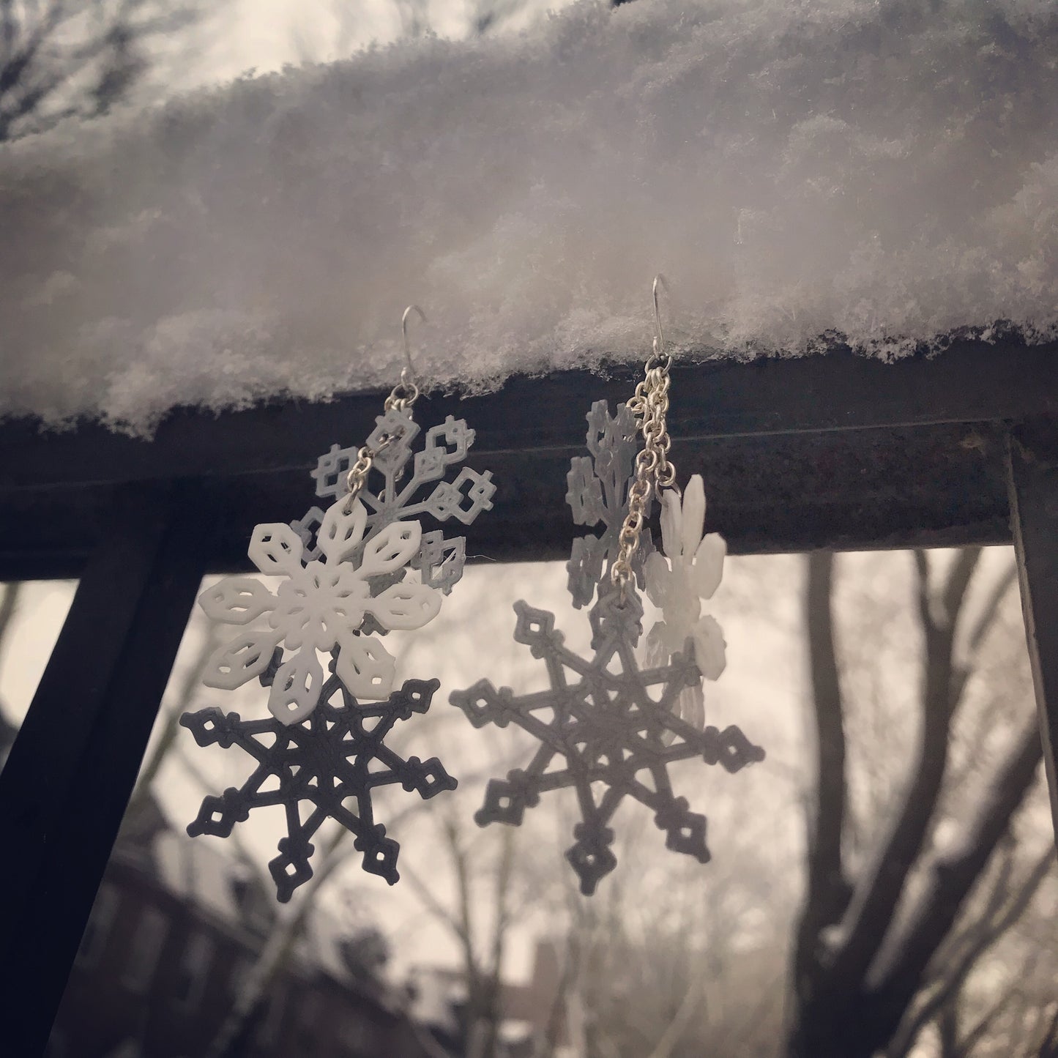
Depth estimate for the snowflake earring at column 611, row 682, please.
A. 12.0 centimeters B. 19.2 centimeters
B
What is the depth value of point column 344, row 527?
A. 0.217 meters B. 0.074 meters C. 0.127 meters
A
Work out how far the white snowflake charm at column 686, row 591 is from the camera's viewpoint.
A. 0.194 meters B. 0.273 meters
A
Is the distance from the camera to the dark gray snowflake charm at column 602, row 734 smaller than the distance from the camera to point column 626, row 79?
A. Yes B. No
A
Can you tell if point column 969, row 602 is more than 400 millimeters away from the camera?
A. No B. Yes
A
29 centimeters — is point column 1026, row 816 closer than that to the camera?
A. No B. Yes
B
